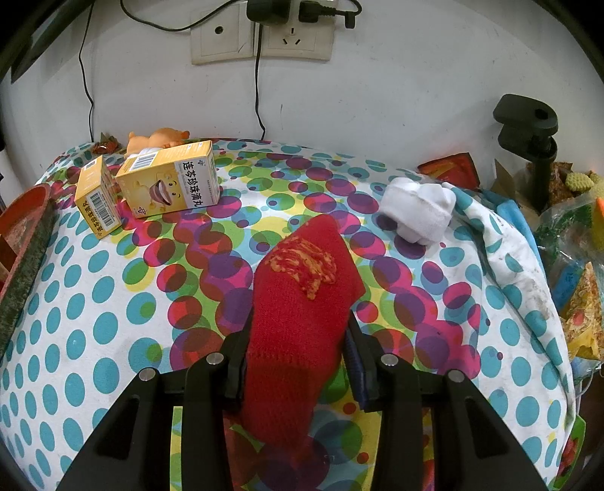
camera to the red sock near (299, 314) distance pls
80 mm
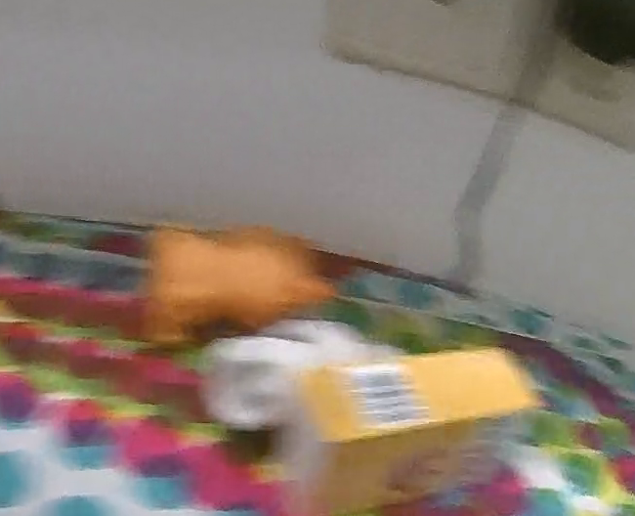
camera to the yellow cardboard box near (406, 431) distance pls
188 mm
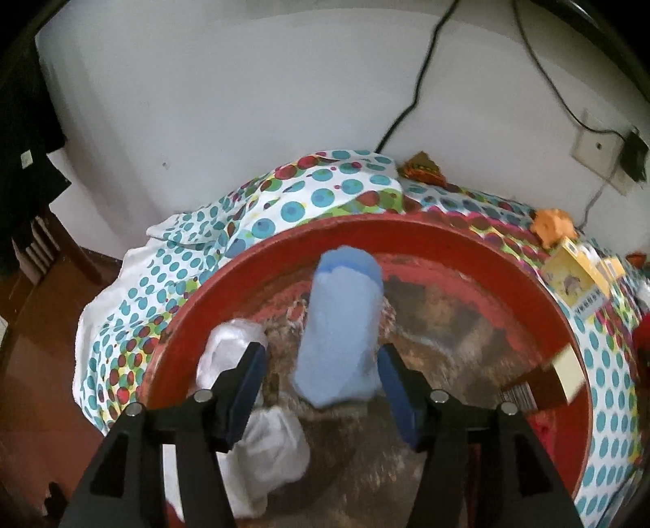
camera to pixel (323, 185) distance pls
263 mm
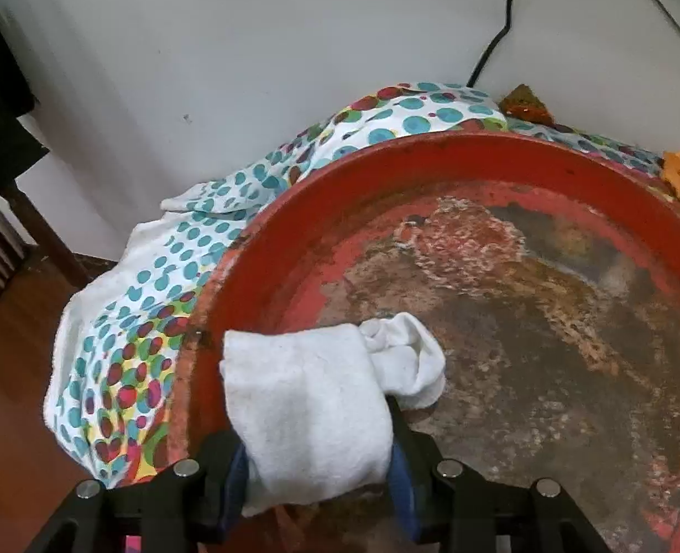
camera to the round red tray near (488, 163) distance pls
225 mm
